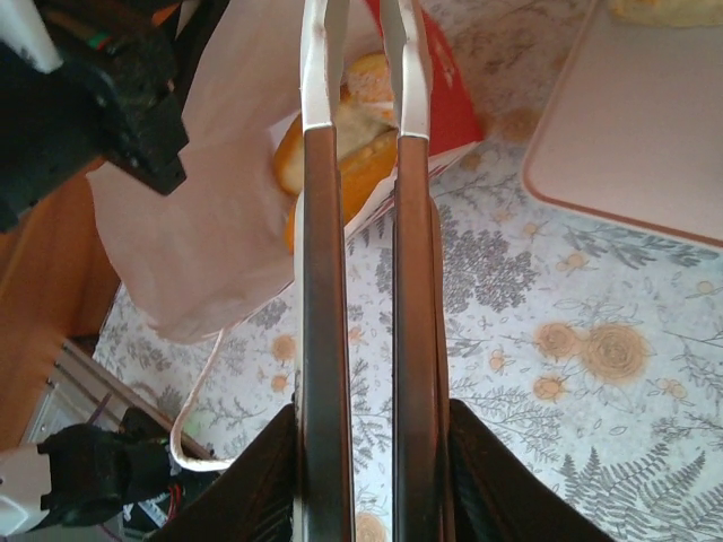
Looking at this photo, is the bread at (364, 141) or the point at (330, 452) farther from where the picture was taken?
bread at (364, 141)
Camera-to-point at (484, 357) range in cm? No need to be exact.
38
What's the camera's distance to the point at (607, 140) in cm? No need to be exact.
37
